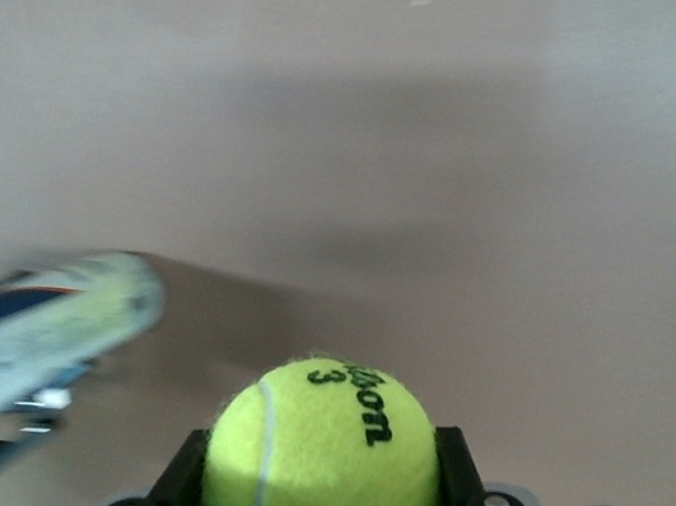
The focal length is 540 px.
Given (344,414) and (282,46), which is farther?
(282,46)

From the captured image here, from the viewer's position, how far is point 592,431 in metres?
0.37

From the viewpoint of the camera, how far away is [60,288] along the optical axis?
39.7 centimetres

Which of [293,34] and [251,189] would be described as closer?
[293,34]

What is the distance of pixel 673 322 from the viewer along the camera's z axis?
330 millimetres

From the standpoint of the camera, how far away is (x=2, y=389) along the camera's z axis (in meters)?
0.34

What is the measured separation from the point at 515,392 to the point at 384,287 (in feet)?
0.40

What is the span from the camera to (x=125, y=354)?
0.51 m

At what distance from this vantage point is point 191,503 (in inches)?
5.15

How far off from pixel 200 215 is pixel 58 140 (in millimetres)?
147

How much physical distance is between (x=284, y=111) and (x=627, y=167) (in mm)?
227

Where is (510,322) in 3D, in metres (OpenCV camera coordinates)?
(0.119, 0.048, 0.369)

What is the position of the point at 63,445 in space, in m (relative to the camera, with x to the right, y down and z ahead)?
(-0.288, 0.203, 0.578)

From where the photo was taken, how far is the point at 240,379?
469 mm

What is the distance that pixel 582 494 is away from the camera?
0.39 meters

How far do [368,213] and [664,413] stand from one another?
0.785 ft

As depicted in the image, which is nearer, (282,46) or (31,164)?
(282,46)

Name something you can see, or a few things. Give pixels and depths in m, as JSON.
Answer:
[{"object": "ball", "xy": [321, 473], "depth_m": 0.124}]
